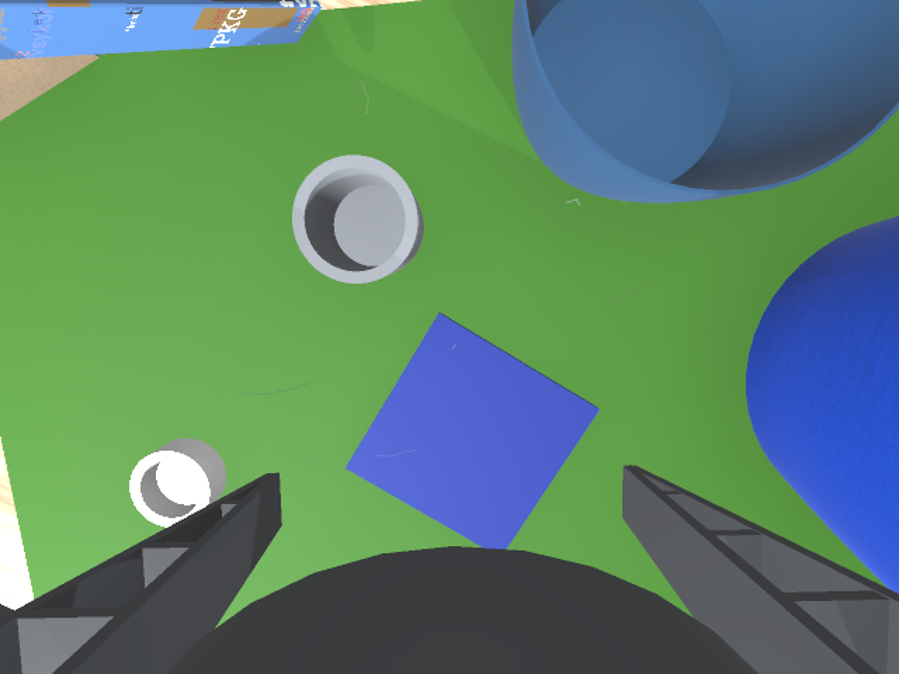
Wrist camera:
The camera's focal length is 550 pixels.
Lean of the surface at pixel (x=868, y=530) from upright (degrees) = 6
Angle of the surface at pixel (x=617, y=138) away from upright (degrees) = 90
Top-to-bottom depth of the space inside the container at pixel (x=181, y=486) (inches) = 0.5
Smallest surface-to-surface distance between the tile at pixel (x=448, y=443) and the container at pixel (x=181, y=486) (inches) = 2.1
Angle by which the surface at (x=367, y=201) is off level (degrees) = 0
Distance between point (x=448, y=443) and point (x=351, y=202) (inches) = 4.2
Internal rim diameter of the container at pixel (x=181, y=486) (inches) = 1.0
